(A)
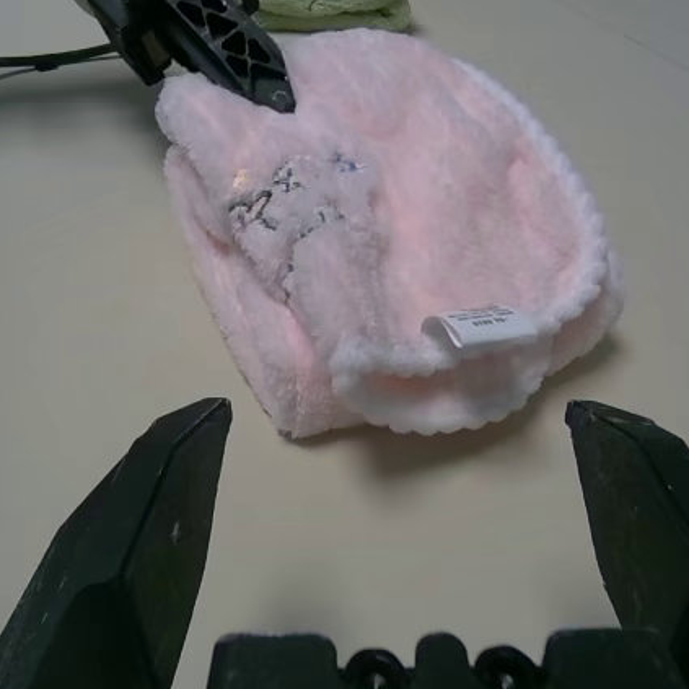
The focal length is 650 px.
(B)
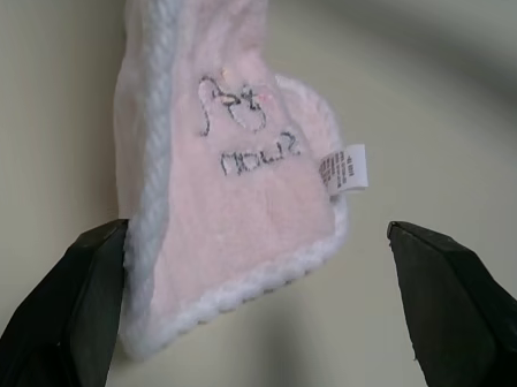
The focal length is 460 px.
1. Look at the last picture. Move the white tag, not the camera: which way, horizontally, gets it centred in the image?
left
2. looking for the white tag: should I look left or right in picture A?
right
